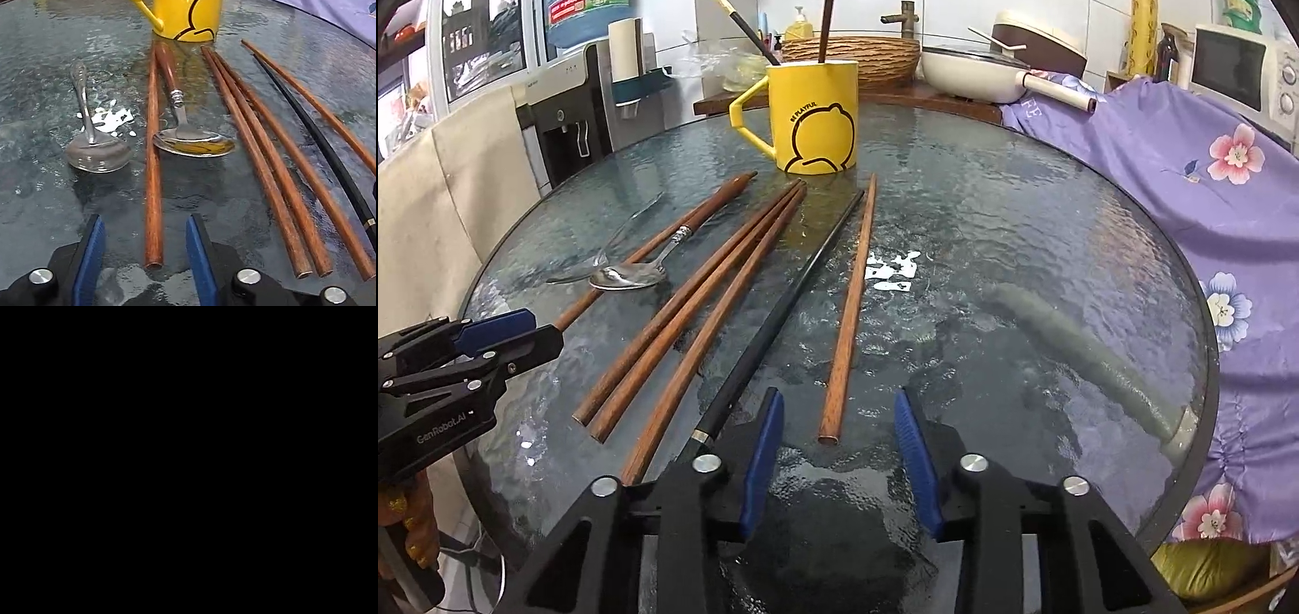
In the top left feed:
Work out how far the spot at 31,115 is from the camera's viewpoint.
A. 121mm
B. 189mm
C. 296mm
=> B. 189mm
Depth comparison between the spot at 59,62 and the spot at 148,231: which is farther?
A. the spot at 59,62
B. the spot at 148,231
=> A. the spot at 59,62
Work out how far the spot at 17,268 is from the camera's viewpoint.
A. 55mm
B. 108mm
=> B. 108mm
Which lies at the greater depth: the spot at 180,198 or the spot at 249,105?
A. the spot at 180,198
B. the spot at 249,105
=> B. the spot at 249,105
